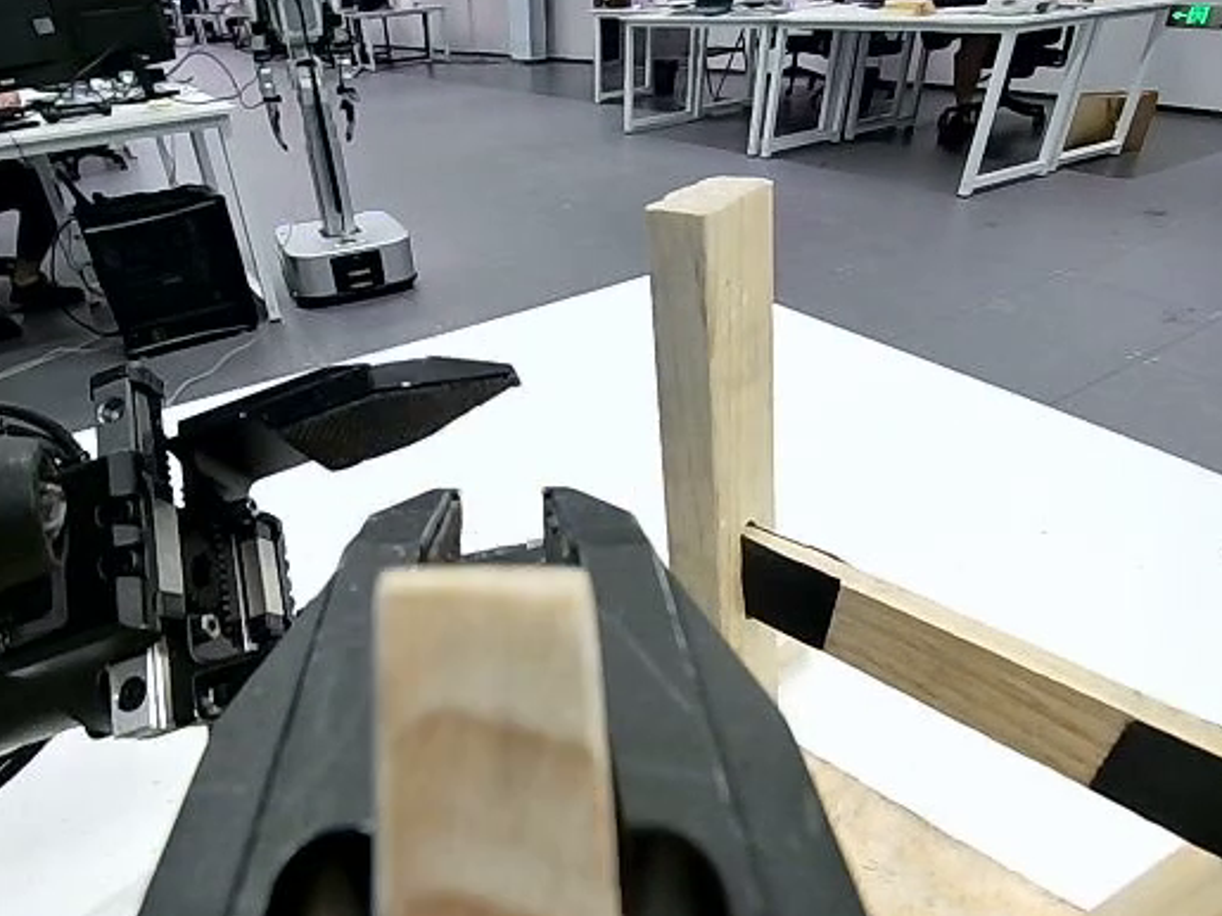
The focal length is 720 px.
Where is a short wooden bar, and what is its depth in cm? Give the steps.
Position in the image: (482, 803)
Edge pixels: (373, 777), (611, 777)
Span in pixels = 611 - 373 = 238 px
Physical span ≈ 1.9 cm
Distance = focal length · physical span / span in pixels = 720 · 1.9 / 238 = 5.7 cm
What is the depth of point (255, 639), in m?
0.202
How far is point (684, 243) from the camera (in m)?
0.179
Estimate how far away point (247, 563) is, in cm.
21.4
